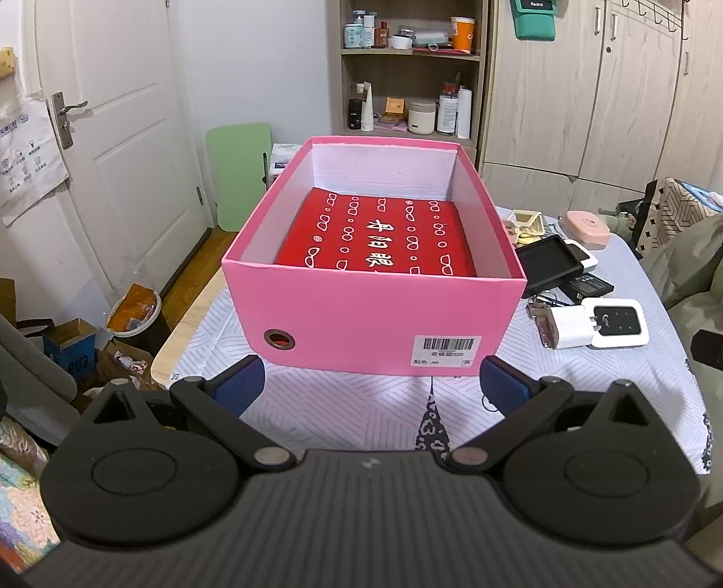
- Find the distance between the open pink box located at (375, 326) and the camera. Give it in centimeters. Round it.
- Looks like 23 cm.
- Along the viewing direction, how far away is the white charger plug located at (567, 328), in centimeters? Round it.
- The white charger plug located at (567, 328) sits about 29 cm away.
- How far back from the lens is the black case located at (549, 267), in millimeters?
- Depth: 362 mm.
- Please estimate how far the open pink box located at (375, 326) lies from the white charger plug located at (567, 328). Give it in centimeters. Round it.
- Somewhere around 20 cm.
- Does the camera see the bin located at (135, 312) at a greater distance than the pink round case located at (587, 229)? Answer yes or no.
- yes
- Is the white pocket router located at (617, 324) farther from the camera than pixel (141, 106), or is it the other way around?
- It would be pixel (141, 106).
